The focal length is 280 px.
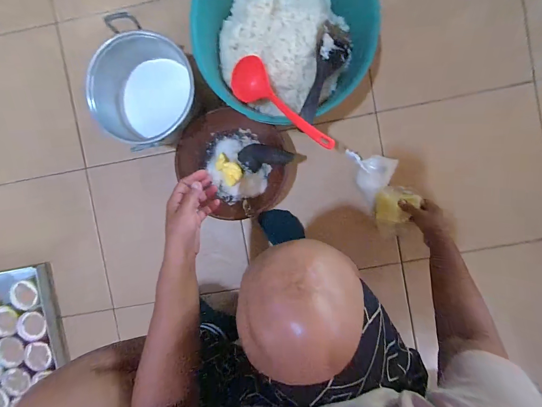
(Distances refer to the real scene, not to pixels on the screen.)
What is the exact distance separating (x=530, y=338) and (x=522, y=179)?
0.466m

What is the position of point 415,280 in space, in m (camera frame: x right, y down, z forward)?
(0.372, 0.199, 0.722)

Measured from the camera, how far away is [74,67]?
770 millimetres

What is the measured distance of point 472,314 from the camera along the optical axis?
0.454 metres

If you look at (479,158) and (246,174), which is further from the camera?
(479,158)

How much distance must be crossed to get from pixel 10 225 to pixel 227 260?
0.739 m

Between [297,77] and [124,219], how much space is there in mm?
645

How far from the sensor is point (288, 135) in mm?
731

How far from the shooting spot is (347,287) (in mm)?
287

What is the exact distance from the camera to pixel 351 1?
589 mm

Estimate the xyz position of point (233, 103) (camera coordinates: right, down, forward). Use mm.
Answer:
(-79, -209, 586)

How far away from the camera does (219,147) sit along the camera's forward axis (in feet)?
2.339

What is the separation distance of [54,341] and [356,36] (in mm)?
1086

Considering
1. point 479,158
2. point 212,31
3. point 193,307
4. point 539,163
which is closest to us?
point 193,307

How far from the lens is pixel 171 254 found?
417 millimetres

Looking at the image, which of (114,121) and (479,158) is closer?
(114,121)

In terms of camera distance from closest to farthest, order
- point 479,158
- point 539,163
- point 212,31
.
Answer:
point 212,31 < point 539,163 < point 479,158

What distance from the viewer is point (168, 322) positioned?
0.392 meters

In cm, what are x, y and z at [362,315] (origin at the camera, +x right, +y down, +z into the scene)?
(9.1, 11.2, 28.1)

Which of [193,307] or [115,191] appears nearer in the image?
[193,307]

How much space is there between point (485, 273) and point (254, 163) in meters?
0.834

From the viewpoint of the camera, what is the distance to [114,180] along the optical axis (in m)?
0.827

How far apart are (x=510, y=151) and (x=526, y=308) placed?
1.491 ft
